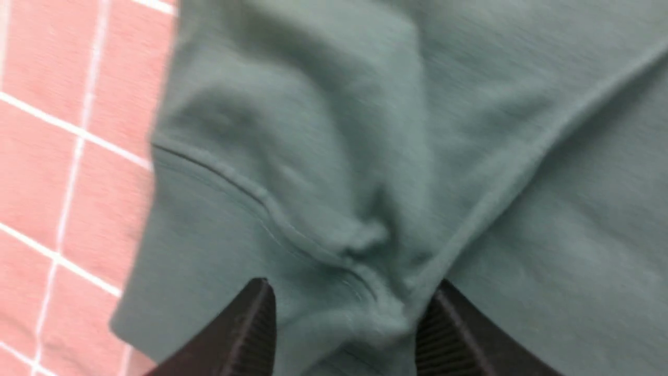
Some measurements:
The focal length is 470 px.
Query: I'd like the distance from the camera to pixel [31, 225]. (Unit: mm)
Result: 171 mm
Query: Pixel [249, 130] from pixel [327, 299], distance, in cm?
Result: 4.8 cm
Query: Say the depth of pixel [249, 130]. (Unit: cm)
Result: 12.0 cm
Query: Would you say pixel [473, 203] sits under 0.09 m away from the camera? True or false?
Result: False
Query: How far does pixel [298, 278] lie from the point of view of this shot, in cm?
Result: 12.3 cm
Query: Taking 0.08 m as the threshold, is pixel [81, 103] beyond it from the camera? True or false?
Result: True
